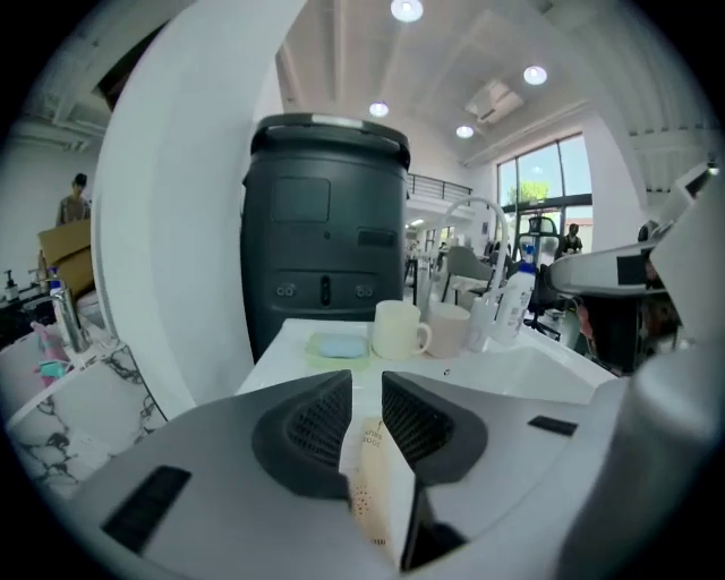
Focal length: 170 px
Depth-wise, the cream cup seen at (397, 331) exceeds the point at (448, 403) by 0.230 metres.
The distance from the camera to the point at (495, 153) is 3.899 metres.
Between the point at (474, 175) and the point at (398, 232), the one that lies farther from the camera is the point at (474, 175).
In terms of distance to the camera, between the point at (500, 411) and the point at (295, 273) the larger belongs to the point at (295, 273).
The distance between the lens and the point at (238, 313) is 0.369 metres.
